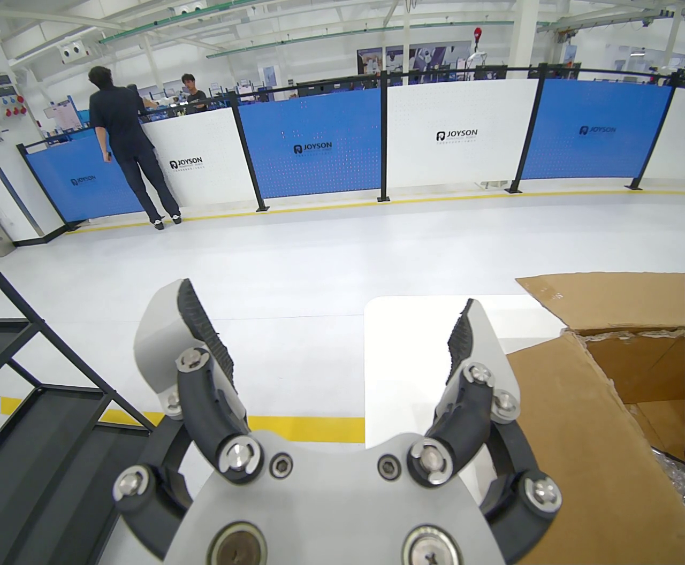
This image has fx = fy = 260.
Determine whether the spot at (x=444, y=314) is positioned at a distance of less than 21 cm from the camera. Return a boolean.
False
